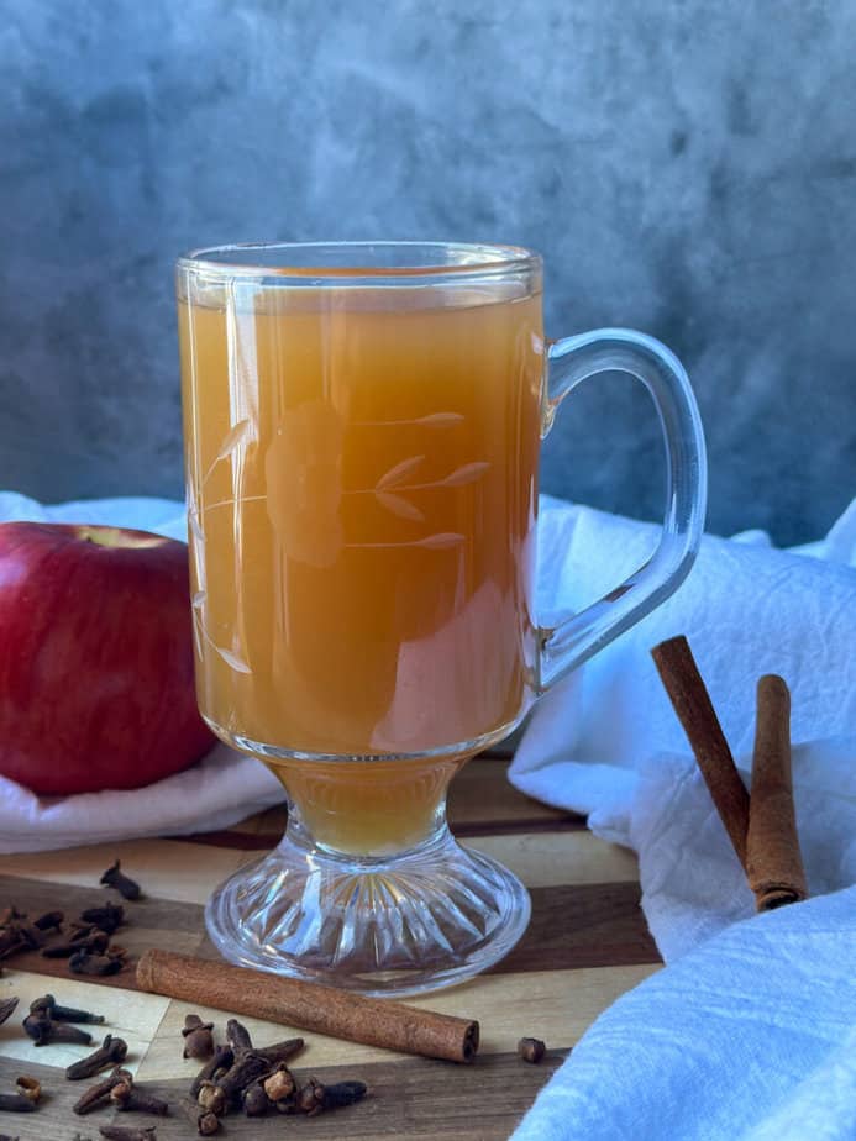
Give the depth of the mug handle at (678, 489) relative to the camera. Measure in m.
0.464
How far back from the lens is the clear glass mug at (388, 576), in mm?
429
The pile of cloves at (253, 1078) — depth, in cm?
40.8
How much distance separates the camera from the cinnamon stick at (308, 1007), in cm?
42.8
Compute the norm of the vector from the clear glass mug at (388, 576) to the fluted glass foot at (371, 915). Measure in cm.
7.5
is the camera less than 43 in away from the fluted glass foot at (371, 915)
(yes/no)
yes
